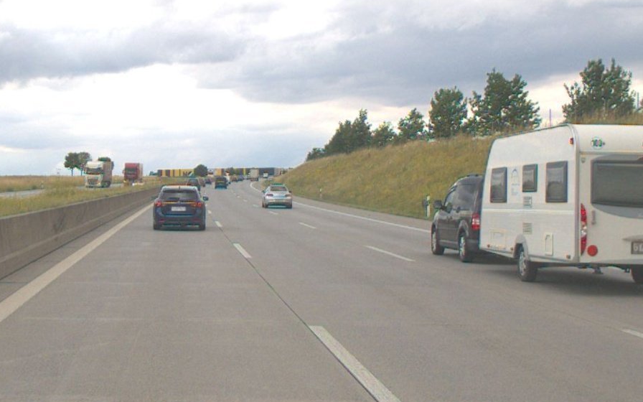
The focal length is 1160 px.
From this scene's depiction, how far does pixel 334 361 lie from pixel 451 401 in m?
2.15

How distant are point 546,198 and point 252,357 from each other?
9708 millimetres

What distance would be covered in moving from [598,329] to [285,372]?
5.09m

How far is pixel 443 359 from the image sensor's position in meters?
10.6

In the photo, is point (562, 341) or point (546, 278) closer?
point (562, 341)

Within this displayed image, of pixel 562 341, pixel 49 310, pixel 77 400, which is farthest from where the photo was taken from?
pixel 49 310

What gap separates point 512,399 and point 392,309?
20.3ft

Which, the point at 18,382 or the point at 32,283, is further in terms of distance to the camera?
the point at 32,283

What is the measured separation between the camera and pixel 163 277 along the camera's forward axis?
18.9 meters

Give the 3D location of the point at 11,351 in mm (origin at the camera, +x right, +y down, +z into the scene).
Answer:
(-2847, 1326, 10482)

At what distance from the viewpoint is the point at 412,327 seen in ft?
42.5

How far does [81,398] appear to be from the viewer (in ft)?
27.3

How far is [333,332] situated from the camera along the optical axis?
1244cm

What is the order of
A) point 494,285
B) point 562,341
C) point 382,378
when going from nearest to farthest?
point 382,378 < point 562,341 < point 494,285

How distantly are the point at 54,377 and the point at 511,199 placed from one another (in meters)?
13.4

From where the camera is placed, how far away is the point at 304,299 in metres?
15.8

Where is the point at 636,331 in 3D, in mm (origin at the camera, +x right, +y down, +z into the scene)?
(3440, 1361, 13189)

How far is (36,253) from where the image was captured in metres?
22.9

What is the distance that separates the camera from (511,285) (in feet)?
62.1

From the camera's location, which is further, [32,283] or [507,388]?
[32,283]

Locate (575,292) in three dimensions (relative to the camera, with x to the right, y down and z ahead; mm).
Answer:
(3784, 1304, 17949)

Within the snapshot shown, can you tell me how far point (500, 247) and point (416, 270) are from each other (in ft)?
5.19

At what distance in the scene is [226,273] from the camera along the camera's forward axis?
20.1 meters
